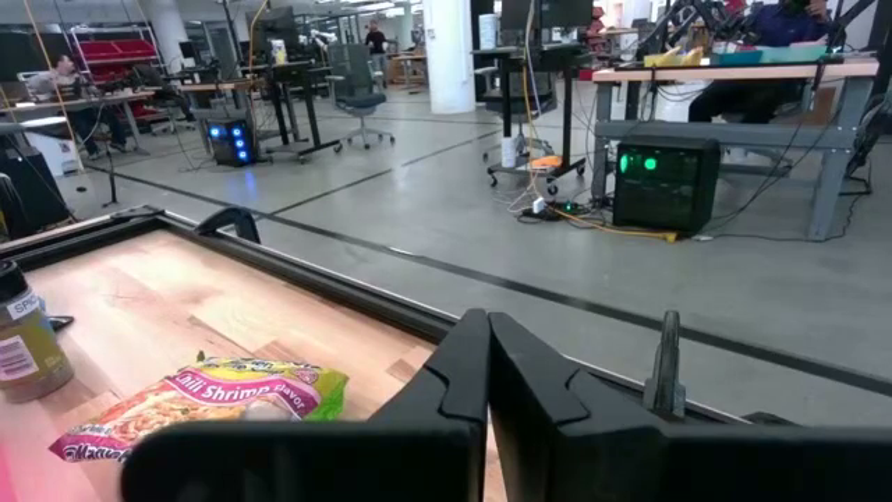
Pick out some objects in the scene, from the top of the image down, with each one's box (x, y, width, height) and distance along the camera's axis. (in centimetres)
computer monitor: [254, 7, 46, 47]; 482.1 cm
gray office chair: [326, 43, 70, 106]; 509.1 cm
black standing desk: [472, 43, 115, 152]; 301.2 cm
black standing desk: [241, 61, 99, 101]; 490.8 cm
gray office chair: [481, 73, 75, 90]; 380.2 cm
wooden workbench: [0, 91, 155, 64]; 420.1 cm
gray office chair: [151, 99, 46, 36]; 560.3 cm
black computer tower: [208, 120, 48, 47]; 496.5 cm
black computer tower: [613, 135, 109, 98]; 260.0 cm
wooden workbench: [0, 230, 432, 272]; 48.6 cm
colorful noodle packet: [49, 358, 299, 104]; 28.9 cm

